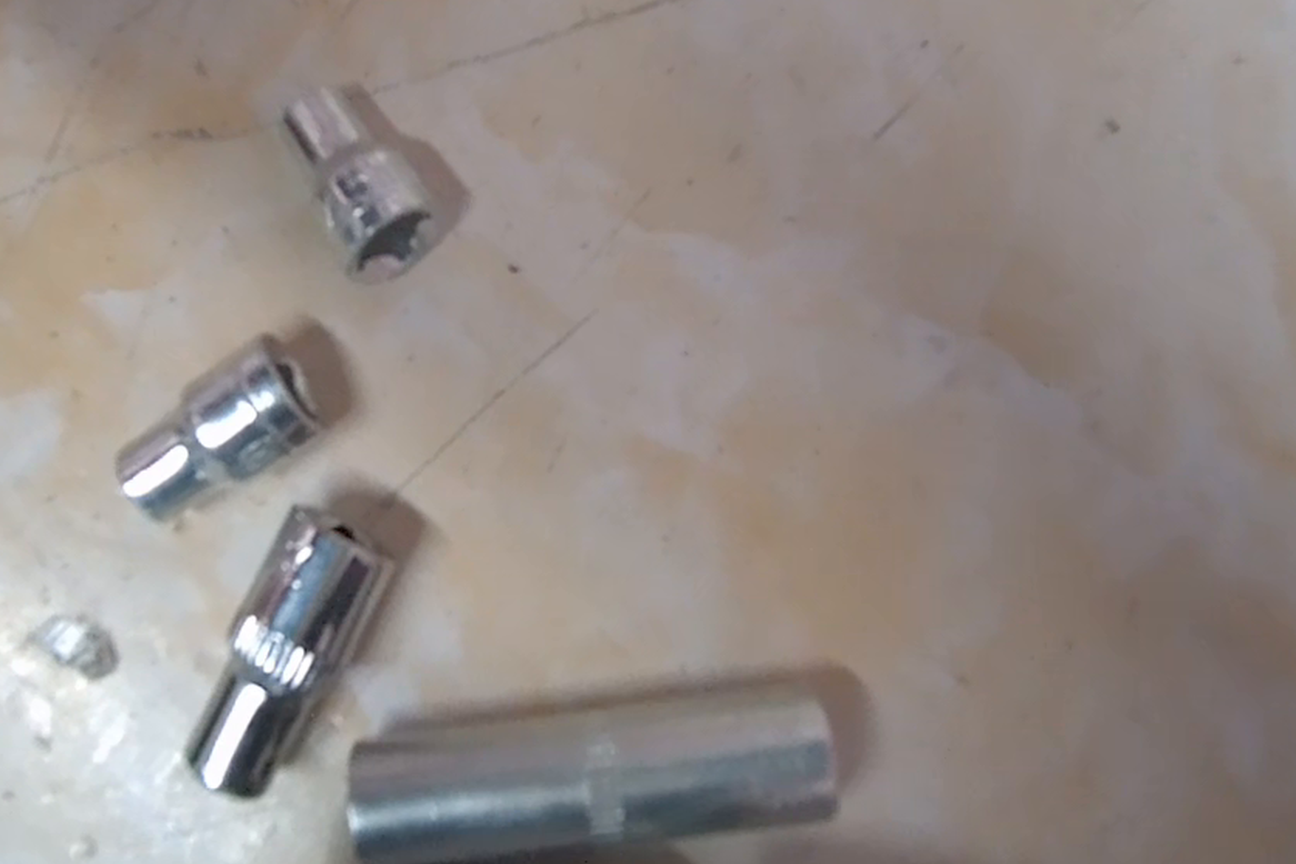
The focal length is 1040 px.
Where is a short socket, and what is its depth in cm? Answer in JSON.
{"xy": [242, 417], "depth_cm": 10.4}
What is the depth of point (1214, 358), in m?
0.11
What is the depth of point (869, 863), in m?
0.11
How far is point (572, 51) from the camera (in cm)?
11.5
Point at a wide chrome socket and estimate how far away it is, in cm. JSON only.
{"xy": [325, 578], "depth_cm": 10.1}
